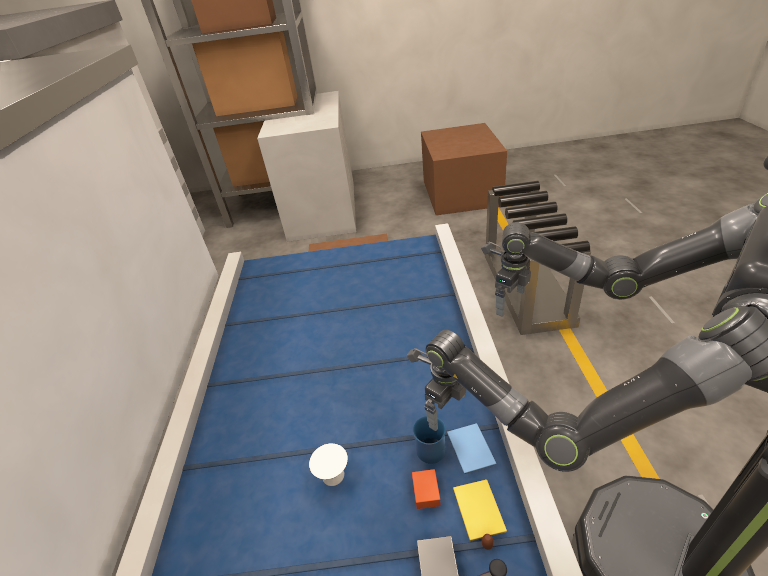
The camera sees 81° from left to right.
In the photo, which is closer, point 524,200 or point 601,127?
point 524,200

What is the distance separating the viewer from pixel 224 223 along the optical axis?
4233mm

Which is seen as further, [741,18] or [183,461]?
[741,18]

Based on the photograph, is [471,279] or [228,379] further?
[471,279]

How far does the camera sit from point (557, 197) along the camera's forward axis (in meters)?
3.94

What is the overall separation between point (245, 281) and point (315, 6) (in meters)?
3.12

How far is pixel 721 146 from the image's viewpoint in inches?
171.65

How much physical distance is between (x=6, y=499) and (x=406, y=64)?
4.35 meters

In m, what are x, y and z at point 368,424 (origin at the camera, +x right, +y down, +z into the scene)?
(-0.046, 0.402, 1.323)

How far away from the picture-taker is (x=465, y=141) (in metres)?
3.86

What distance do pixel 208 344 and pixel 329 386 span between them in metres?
0.48

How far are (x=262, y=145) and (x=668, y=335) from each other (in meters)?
2.95

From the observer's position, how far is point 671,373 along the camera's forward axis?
2.499 ft

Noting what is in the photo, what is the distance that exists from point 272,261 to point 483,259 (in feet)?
5.86

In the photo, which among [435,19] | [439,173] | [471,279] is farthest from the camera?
[435,19]

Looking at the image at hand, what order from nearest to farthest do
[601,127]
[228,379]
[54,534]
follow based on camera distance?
[54,534] < [228,379] < [601,127]

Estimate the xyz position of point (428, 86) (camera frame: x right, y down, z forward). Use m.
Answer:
(0.435, -1.972, 4.400)

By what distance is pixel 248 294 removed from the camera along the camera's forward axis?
1.89 metres

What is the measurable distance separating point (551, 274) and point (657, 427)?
115.3 cm

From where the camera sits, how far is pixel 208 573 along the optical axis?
3.448 feet

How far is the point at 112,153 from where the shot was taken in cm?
131.2

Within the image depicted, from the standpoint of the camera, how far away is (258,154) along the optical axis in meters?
3.87

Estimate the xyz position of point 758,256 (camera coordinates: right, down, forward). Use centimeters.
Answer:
(65.3, -5.5, 78.4)
